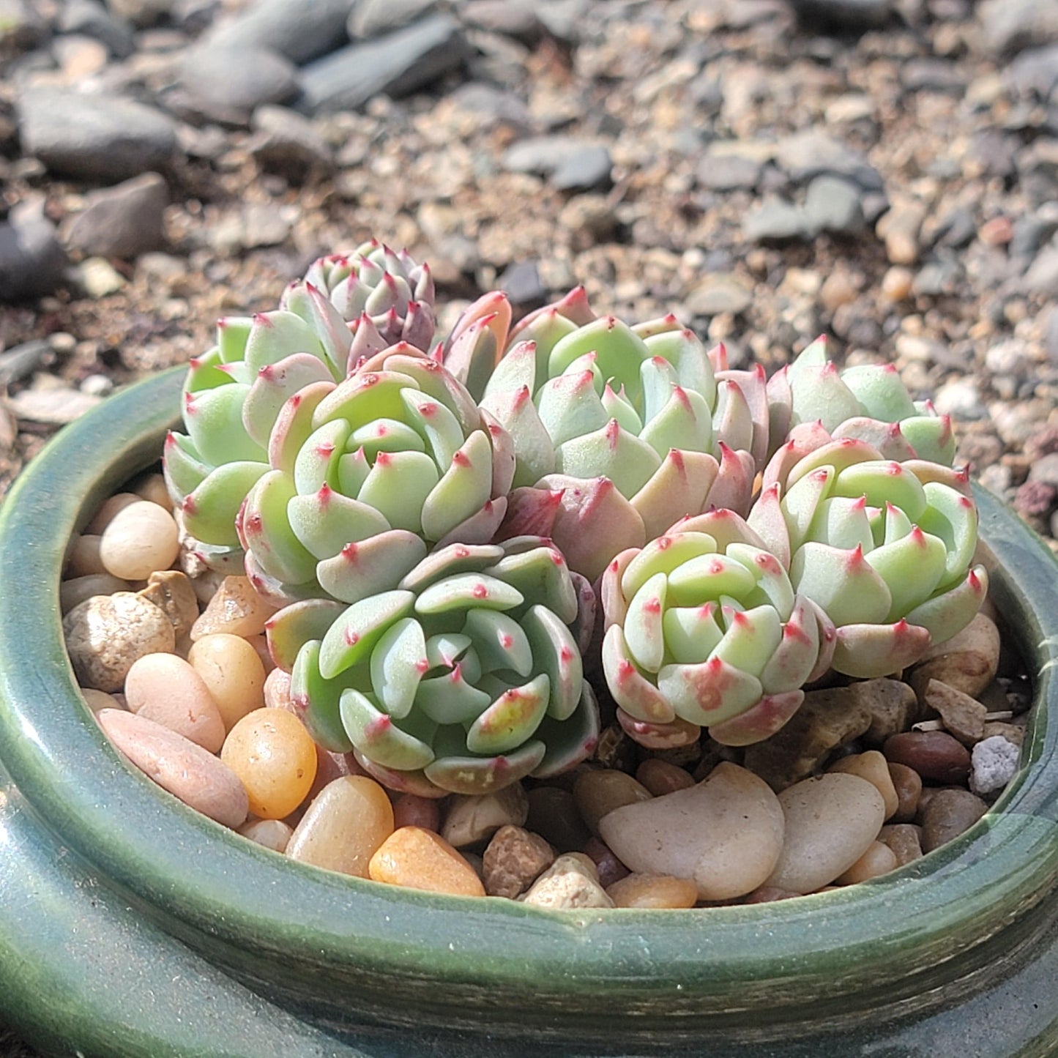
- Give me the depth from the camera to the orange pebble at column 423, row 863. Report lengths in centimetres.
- 26.3cm
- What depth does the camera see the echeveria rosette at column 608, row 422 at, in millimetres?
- 274mm
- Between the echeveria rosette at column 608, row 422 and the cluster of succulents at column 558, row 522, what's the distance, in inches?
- 0.6in
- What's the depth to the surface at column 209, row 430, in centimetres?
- 28.1cm
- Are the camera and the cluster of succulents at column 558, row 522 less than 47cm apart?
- yes
